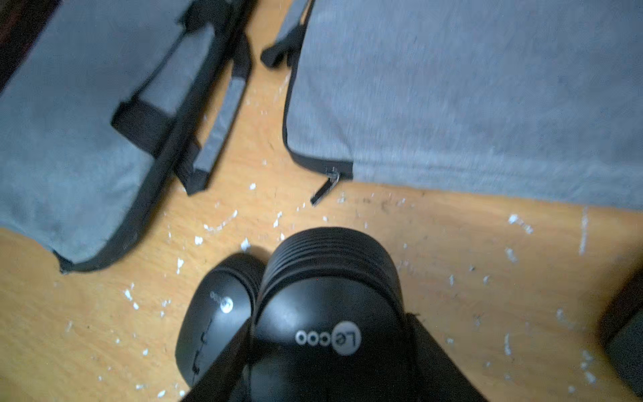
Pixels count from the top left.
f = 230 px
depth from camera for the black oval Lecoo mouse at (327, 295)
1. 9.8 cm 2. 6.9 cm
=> 2
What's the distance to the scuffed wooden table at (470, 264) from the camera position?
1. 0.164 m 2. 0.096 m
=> 1
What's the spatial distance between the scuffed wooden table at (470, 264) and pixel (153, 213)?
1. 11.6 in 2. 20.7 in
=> 1
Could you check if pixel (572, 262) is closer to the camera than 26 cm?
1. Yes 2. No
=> 1
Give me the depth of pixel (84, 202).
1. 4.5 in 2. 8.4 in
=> 2
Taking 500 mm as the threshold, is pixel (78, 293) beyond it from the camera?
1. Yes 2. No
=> 2
